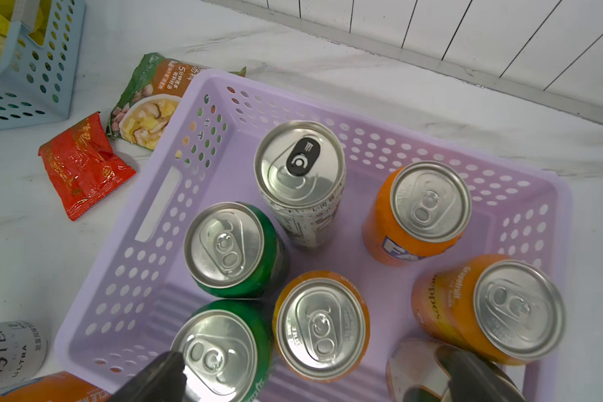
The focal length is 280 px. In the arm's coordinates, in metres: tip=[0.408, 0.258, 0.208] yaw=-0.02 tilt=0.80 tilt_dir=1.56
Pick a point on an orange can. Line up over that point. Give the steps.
Orange can: at (419, 215)
Where the gripper would land: (320, 344)
Error right in the picture ≈ 0.066 m
Error up in the picture ≈ 0.076 m
Picture right, in the arm's axes = (cos(yaw), sin(yaw)) = (cos(-0.02), sin(-0.02)) = (1.000, -0.020)
Picture up, in the arm's axes = (-sin(yaw), cos(yaw)) = (0.020, 1.000)
Move = error right × picture right + error up × picture up = 0.066 × (1.000, -0.020) + 0.076 × (0.020, 1.000) = (0.068, 0.075) m
Target = tip + move = (0.408, 0.258) + (0.068, 0.075) = (0.476, 0.333) m
Distance to move = √(0.068² + 0.075²) = 0.101 m
Already lined up (within 0.02 m)? 0.101 ≥ 0.02, so no
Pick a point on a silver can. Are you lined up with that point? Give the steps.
Silver can: at (299, 160)
Where the gripper would land: (320, 344)
Error right in the picture ≈ -0.014 m
Error up in the picture ≈ 0.100 m
Picture right, in the arm's axes = (cos(yaw), sin(yaw)) = (cos(-0.02), sin(-0.02)) = (1.000, -0.020)
Picture up, in the arm's axes = (-sin(yaw), cos(yaw)) = (0.020, 1.000)
Move = error right × picture right + error up × picture up = -0.014 × (1.000, -0.020) + 0.100 × (0.020, 1.000) = (-0.012, 0.100) m
Target = tip + move = (0.408, 0.258) + (-0.012, 0.100) = (0.396, 0.358) m
Distance to move = √((-0.012)² + 0.100²) = 0.101 m
Lined up (within 0.02 m)? 0.101 ≥ 0.02, so no
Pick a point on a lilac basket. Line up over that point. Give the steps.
Lilac basket: at (140, 295)
Where the gripper would land: (320, 344)
Error right in the picture ≈ -0.173 m
Error up in the picture ≈ 0.030 m
Picture right, in the arm's axes = (cos(yaw), sin(yaw)) = (cos(-0.02), sin(-0.02)) = (1.000, -0.020)
Picture up, in the arm's axes = (-sin(yaw), cos(yaw)) = (0.020, 1.000)
Move = error right × picture right + error up × picture up = -0.173 × (1.000, -0.020) + 0.030 × (0.020, 1.000) = (-0.172, 0.033) m
Target = tip + move = (0.408, 0.258) + (-0.172, 0.033) = (0.236, 0.291) m
Distance to move = √((-0.172)² + 0.033²) = 0.175 m
Already lined up (within 0.02 m)? 0.175 ≥ 0.02, so no
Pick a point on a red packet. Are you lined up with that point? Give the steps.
Red packet: at (85, 169)
Where the gripper would land: (320, 344)
Error right in the picture ≈ -0.269 m
Error up in the picture ≈ 0.159 m
Picture right, in the arm's axes = (cos(yaw), sin(yaw)) = (cos(-0.02), sin(-0.02)) = (1.000, -0.020)
Picture up, in the arm's axes = (-sin(yaw), cos(yaw)) = (0.020, 1.000)
Move = error right × picture right + error up × picture up = -0.269 × (1.000, -0.020) + 0.159 × (0.020, 1.000) = (-0.266, 0.164) m
Target = tip + move = (0.408, 0.258) + (-0.266, 0.164) = (0.142, 0.422) m
Distance to move = √((-0.266)² + 0.164²) = 0.312 m
Lined up (within 0.02 m)? 0.312 ≥ 0.02, so no
